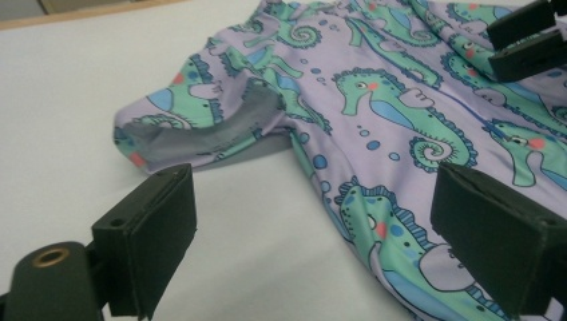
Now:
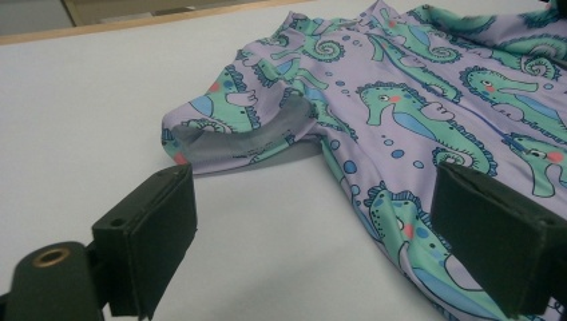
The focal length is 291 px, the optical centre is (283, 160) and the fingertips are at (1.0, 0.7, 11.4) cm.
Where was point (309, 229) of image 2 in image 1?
[276, 231]
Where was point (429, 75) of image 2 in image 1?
[409, 60]
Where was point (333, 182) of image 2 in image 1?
[303, 178]
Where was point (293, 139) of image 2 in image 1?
[260, 133]
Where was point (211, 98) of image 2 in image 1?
[173, 91]
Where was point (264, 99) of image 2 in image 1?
[229, 91]
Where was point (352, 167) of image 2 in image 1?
[322, 162]
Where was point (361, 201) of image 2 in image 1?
[332, 198]
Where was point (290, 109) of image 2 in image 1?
[259, 100]
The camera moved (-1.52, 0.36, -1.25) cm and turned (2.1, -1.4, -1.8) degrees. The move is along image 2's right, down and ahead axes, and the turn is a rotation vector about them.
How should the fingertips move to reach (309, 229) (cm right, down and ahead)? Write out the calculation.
Same point in image 1: (276, 231)
Lens distortion: small
With the camera's turn undone = (276, 231) rotated by (-2.1, 1.4, 1.8) degrees = (281, 242)
Shift in x = 281 − 309 = -28 px
Pixels from centre = 281 − 283 = -2 px
Depth = (focal length × move right − pixels from centre × move ahead) ÷ shift = (291 × (-1.52) − (-2) × (-1.25)) ÷ (-28) = (-442.32 − 2.5) ÷ (-28) = -444.82 ÷ (-28) = 15.9 cm
Right of the camera = (x − centre x) × depth ÷ focal length = (309 − 283) × 15.9 ÷ 291 = 1.4 cm
Down from the camera = (y − centre y) × depth ÷ focal length = (229 − 160) × 15.9 ÷ 291 = 3.8 cm
From the fingertips = (right, down, depth) − fingertips = (1.4, 3.8, 15.9) − (1.0, 0.7, 11.4) = (0.4, 3.1, 4.5) cm
Would closing now pinch that exact spot? no
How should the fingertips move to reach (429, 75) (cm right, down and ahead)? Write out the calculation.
Same point in image 1: (409, 60)
Lens distortion: small
With the camera's turn undone = (409, 60) rotated by (-2.1, 1.4, 1.8) degrees = (419, 75)
Shift in x = 419 − 429 = -10 px
Pixels from centre = 419 − 283 = 136 px
Depth = (focal length × move right − pixels from centre × move ahead) ÷ shift = (291 × (-1.52) − 136 × (-1.25)) ÷ (-10) = (-442.32 − (-170)) ÷ (-10) = -272.32 ÷ (-10) = 27.2 cm
Right of the camera = (x − centre x) × depth ÷ focal length = (429 − 283) × 27.2 ÷ 291 = 13.6 cm
Down from the camera = (y − centre y) × depth ÷ focal length = (75 − 160) × 27.2 ÷ 291 = -7.9 cm
From the fingertips = (right, down, depth) − fingertips = (13.6, -7.9, 27.2) − (1.0, 0.7, 11.4) = (12.6, -8.6, 15.8) cm
Would closing now pinch that exact spot? no
